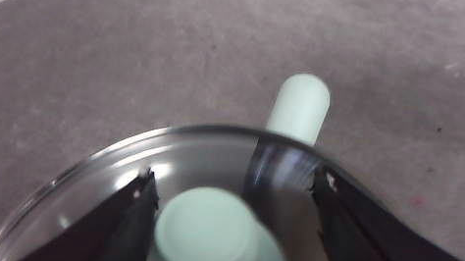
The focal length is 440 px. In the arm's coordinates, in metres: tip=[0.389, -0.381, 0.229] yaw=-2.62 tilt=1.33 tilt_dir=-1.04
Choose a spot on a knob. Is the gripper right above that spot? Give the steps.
Knob: at (211, 241)
Going straight down, the gripper lands at: (241, 198)
Error right in the picture ≈ -0.008 m
Error up in the picture ≈ -0.014 m
Picture right, in the arm's axes = (cos(yaw), sin(yaw)) = (cos(-2.62), sin(-2.62)) = (-0.867, -0.498)
Picture up, in the arm's axes = (-sin(yaw), cos(yaw)) = (0.498, -0.867)
Move = error right × picture right + error up × picture up = -0.008 × (-0.867, -0.498) + (-0.014) × (0.498, -0.867) = (0.000, 0.016) m
Goal = tip + move = (0.389, -0.381) + (0.000, 0.016) = (0.389, -0.365) m
Length of the move = √(0.000² + 0.016²) = 0.016 m
Lined up (within 0.02 m)? 0.016 < 0.02, so yes
